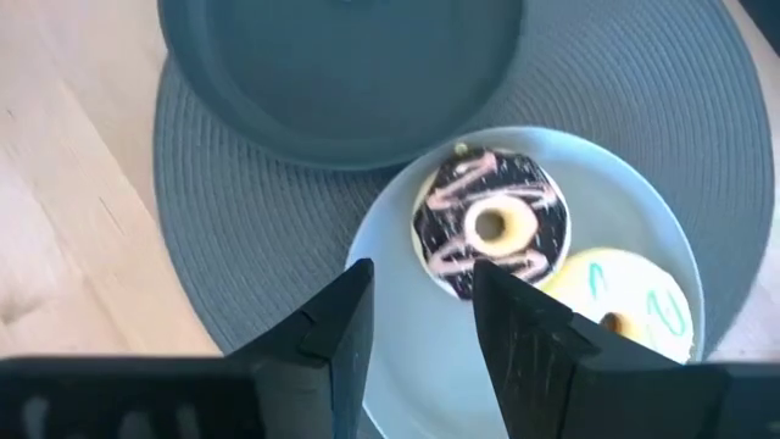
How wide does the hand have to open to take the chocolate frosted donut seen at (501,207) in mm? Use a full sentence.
The chocolate frosted donut seen at (501,207) has a width of 77 mm.

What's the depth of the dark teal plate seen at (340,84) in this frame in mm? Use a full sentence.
The z-distance from the camera to the dark teal plate seen at (340,84) is 227 mm.

